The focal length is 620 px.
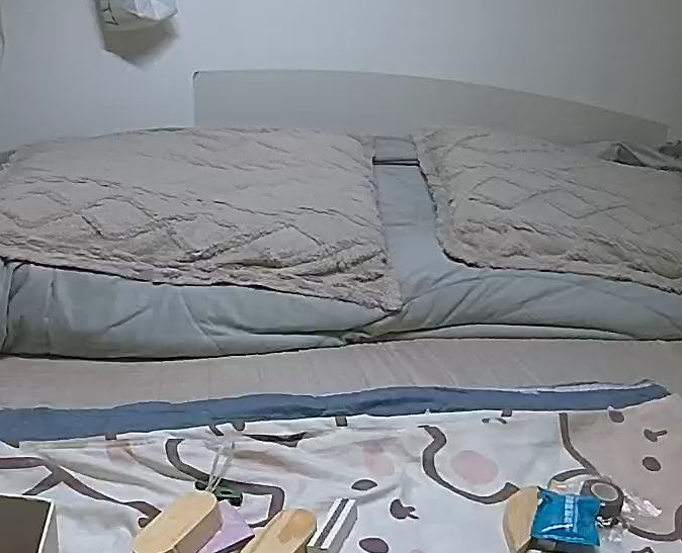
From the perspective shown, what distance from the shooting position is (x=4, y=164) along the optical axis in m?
1.051

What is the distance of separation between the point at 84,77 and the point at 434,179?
0.725 m

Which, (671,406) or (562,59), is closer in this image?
(671,406)

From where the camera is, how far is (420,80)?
4.335 feet

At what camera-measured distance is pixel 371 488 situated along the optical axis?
0.557 m

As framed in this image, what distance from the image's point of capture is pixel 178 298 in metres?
0.887

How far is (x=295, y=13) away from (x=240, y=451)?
0.984m

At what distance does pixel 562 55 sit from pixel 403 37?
0.395 metres

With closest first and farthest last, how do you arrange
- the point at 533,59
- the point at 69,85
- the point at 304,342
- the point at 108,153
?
the point at 304,342 → the point at 108,153 → the point at 69,85 → the point at 533,59

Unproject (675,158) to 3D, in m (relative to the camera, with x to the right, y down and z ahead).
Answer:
(0.853, -0.359, 1.427)

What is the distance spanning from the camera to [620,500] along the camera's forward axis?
0.551 metres

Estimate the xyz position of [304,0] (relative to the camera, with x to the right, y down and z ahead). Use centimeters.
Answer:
(-5.1, -59.4, 123.5)

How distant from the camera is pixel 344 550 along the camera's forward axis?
482 millimetres

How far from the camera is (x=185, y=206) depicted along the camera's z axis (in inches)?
38.07

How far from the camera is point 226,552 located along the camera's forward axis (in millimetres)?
459

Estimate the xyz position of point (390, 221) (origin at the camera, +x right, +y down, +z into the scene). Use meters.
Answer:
(0.091, -0.102, 1.146)

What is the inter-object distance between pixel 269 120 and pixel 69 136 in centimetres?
41.2

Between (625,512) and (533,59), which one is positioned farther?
(533,59)

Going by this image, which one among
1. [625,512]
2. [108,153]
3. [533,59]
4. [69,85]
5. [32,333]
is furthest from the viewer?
[533,59]

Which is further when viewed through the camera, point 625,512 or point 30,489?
point 625,512

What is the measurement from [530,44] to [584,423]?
0.999 meters

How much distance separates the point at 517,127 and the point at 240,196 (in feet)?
2.354

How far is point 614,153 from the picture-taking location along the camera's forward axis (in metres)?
1.371
